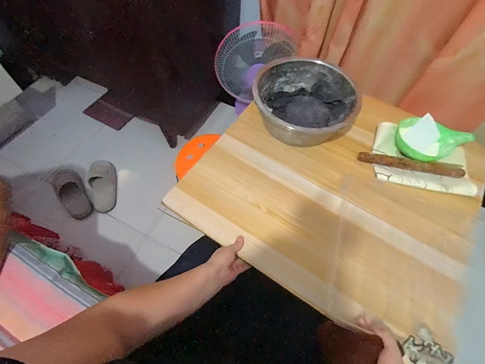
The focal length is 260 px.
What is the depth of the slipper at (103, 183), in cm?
118.9
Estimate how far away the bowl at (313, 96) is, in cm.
73.8
